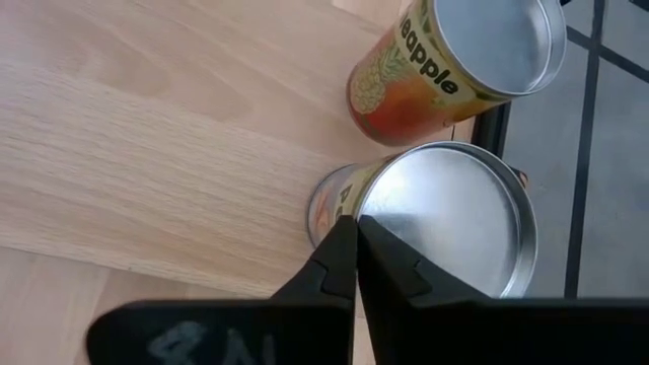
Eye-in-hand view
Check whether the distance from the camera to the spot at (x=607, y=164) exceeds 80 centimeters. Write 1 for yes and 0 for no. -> 1
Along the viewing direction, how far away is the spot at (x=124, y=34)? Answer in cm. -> 18.7 centimeters
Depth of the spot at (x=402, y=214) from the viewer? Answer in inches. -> 4.7 inches
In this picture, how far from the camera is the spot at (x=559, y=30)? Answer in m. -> 0.149 meters
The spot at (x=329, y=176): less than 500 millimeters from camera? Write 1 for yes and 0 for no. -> 1
